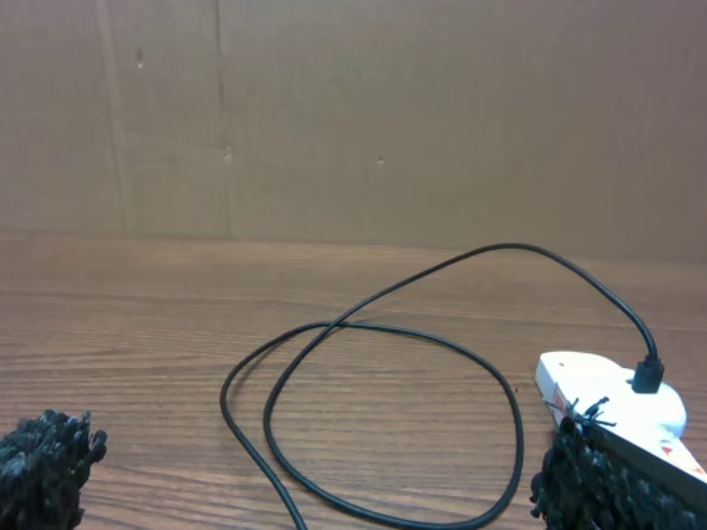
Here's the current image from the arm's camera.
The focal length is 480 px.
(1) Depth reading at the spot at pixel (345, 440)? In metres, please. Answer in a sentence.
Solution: The estimated depth of the spot at pixel (345, 440) from the camera is 0.335m.
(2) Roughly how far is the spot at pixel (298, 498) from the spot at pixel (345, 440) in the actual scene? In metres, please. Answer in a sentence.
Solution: The 3D distance between the spot at pixel (298, 498) and the spot at pixel (345, 440) comes to 0.056m.
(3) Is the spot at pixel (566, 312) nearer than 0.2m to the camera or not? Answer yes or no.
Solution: no
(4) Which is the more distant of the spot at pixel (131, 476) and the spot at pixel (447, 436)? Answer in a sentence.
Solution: From the camera's viewpoint, the farther of the spot at pixel (131, 476) and the spot at pixel (447, 436) is the spot at pixel (447, 436).
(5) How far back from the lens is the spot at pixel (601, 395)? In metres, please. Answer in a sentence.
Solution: The spot at pixel (601, 395) has a depth from the camera of 0.310m.
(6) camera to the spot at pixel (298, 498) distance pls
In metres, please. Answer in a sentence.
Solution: The photo places the spot at pixel (298, 498) at a depth of 0.292m.
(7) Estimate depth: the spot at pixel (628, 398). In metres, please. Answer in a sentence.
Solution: The spot at pixel (628, 398) is at a depth of 0.302m.
